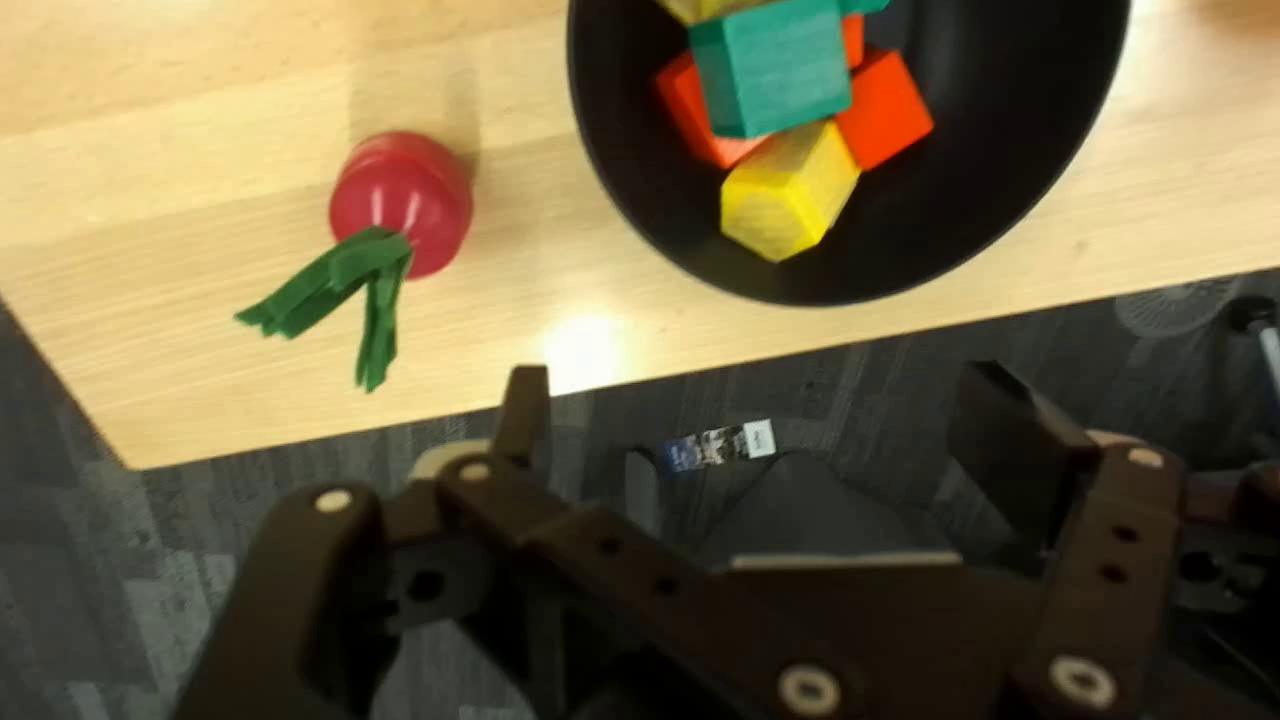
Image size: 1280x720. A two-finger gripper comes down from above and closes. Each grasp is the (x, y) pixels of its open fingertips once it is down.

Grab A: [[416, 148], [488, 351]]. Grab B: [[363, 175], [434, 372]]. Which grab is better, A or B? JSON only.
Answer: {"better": "B", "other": "misses"}

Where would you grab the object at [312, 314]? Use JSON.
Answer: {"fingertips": [[258, 226], [444, 343]]}

